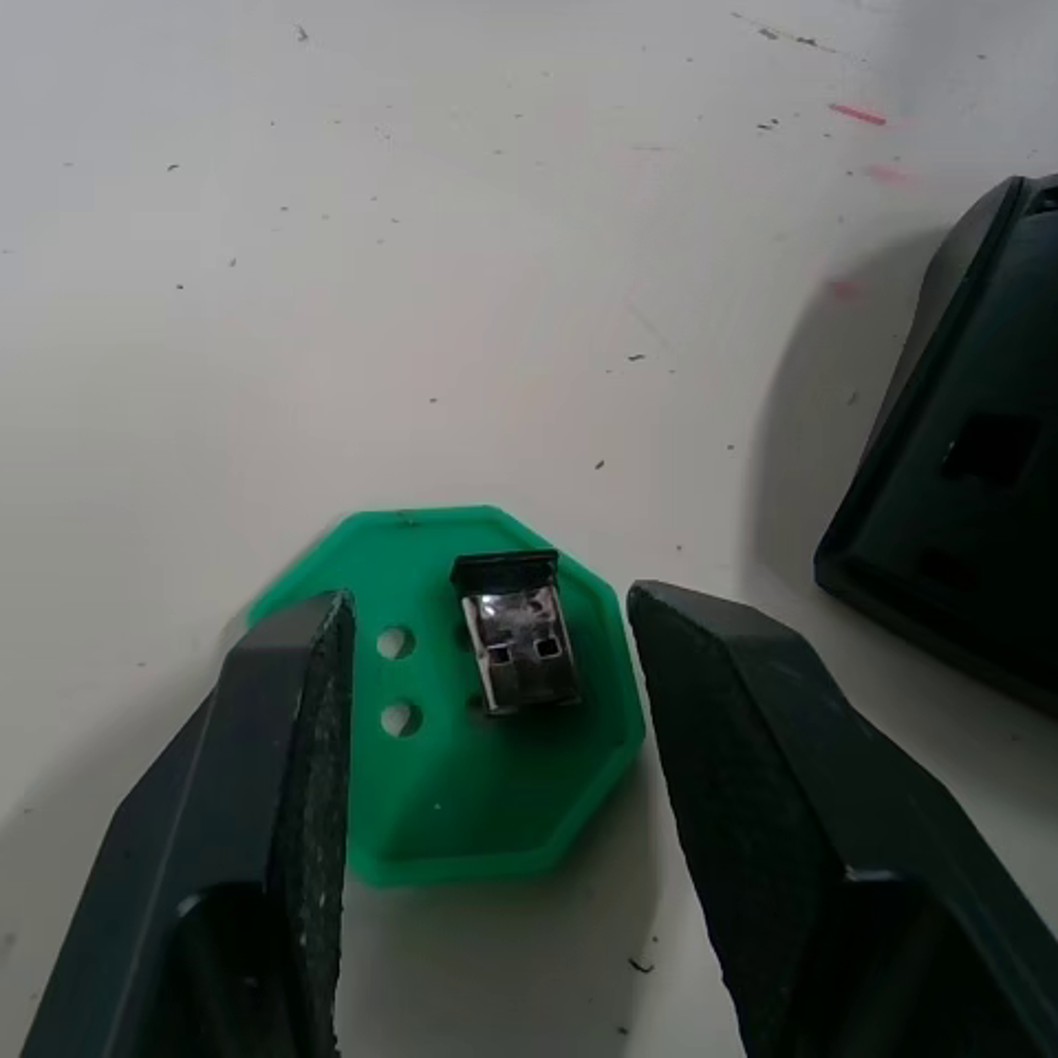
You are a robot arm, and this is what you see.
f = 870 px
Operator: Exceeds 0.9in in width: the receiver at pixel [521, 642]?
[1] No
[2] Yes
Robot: [1] No
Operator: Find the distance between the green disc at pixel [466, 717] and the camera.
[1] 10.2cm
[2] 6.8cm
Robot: [1] 10.2cm
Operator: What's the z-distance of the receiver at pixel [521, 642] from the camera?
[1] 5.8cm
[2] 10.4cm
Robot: [2] 10.4cm
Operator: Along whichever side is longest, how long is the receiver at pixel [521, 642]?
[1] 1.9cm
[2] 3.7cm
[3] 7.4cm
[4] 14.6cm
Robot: [1] 1.9cm
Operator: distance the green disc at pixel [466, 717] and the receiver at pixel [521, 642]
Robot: 1.1cm
